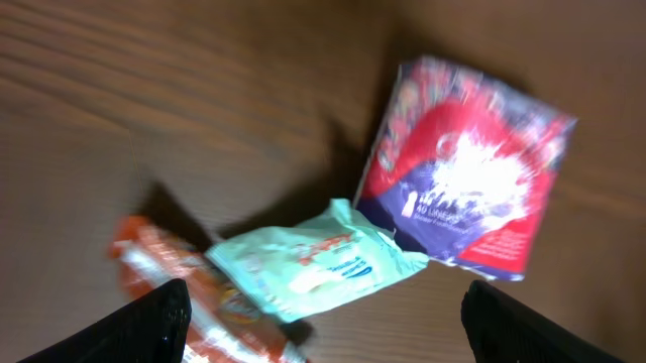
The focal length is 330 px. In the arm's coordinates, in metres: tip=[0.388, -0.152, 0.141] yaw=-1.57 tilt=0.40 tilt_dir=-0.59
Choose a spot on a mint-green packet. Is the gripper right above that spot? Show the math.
Mint-green packet: at (310, 266)
Spot straight below the gripper: (276, 201)
Offset right in the picture ≈ 0.017 m
Offset up in the picture ≈ -0.033 m
Picture right, in the arm's axes = (cos(yaw), sin(yaw)) = (cos(-1.57), sin(-1.57)) = (0.001, -1.000)
Picture up, in the arm's axes = (-sin(yaw), cos(yaw)) = (1.000, 0.001)
Move = offset right × picture right + offset up × picture up = 0.017 × (0.001, -1.000) + (-0.033) × (1.000, 0.001) = (-0.033, -0.017) m
New position = tip + move = (0.388, -0.152) + (-0.033, -0.017) = (0.355, -0.169) m
Length of the move = √((-0.033)² + (-0.017)²) = 0.037 m
Lined up (within 0.02 m)? 0.037 ≥ 0.02, so no
